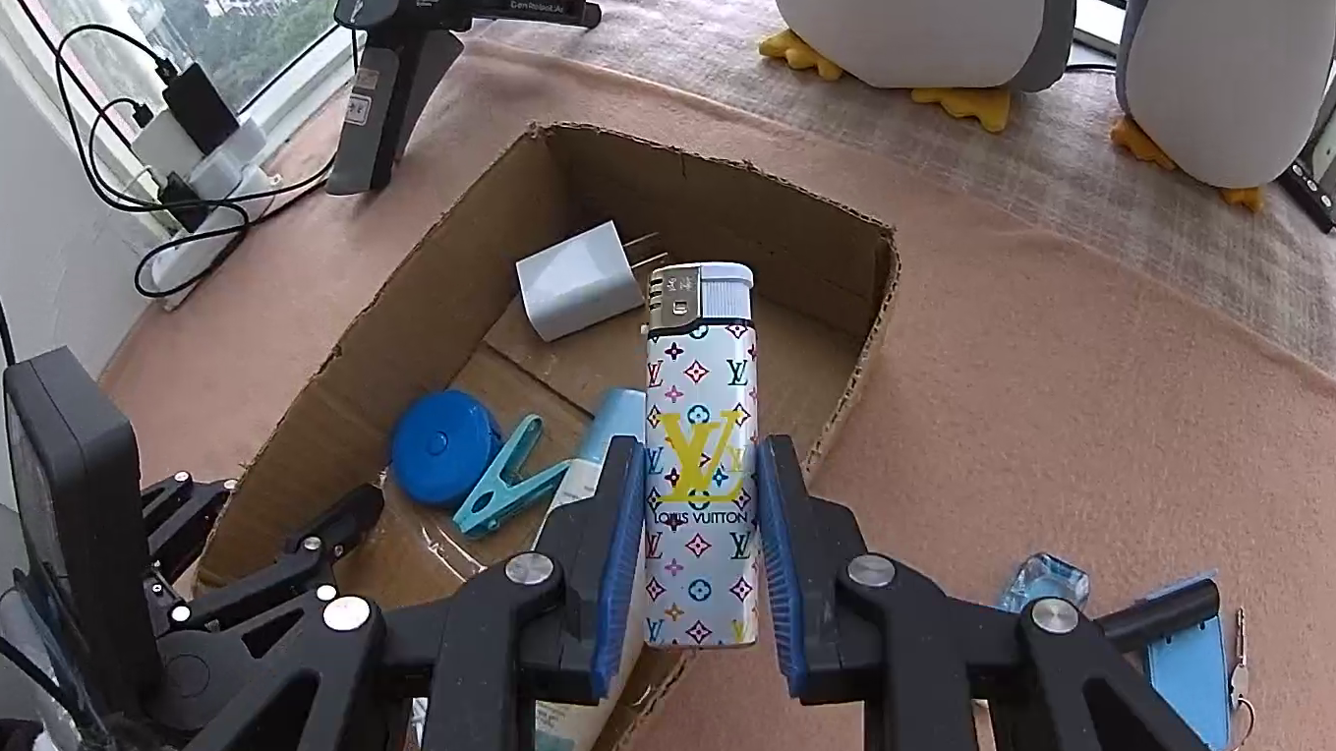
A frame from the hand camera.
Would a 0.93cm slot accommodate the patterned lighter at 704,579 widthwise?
No

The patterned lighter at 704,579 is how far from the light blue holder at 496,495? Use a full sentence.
The light blue holder at 496,495 and the patterned lighter at 704,579 sit about 13.1cm from each other.

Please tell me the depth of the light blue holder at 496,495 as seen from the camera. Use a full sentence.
Along the camera's viewing axis, the light blue holder at 496,495 is 21.3cm out.

